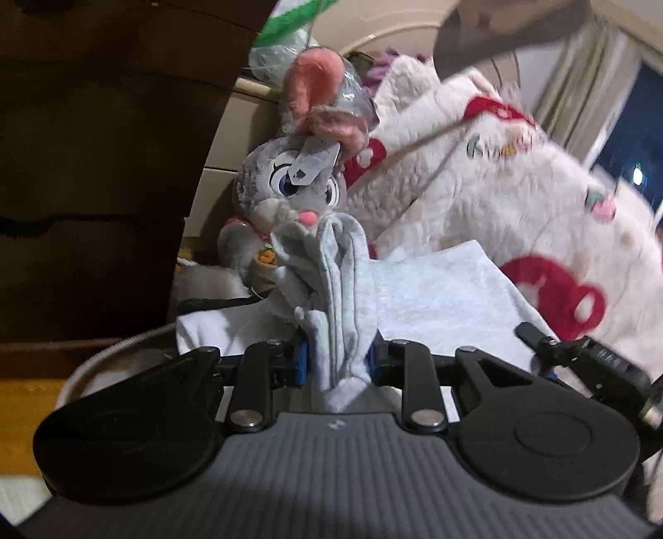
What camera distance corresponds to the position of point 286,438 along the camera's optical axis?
5.6 centimetres

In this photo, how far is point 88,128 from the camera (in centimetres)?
15.5

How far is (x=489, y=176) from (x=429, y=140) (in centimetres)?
12.7

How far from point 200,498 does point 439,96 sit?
0.626 metres

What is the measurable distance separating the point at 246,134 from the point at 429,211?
0.331 meters

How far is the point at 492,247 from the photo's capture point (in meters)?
0.456

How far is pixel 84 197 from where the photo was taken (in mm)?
191

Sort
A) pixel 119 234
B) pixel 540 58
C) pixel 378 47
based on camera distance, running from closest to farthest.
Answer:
pixel 119 234, pixel 378 47, pixel 540 58

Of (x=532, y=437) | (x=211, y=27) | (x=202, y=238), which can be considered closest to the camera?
(x=532, y=437)

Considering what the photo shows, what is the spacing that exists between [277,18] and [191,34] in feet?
0.835

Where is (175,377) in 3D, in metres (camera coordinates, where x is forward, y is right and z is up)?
(0.074, -0.044, -0.034)

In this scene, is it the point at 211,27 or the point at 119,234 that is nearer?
the point at 211,27

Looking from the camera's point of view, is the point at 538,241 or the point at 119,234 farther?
the point at 538,241

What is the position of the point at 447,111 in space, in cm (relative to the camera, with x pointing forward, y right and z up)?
(50.1, 20.7, 26.6)

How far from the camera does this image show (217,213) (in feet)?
1.807

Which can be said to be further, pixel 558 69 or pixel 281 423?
pixel 558 69

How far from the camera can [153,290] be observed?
31.6 cm

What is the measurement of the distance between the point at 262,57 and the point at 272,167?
0.174m

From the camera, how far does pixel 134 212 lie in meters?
0.236

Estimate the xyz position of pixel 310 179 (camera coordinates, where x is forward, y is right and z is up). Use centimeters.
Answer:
(43.3, -3.4, 11.0)

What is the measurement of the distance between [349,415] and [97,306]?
34.4 centimetres

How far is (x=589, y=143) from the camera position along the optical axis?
149.0 centimetres

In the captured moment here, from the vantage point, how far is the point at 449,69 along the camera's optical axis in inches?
7.63
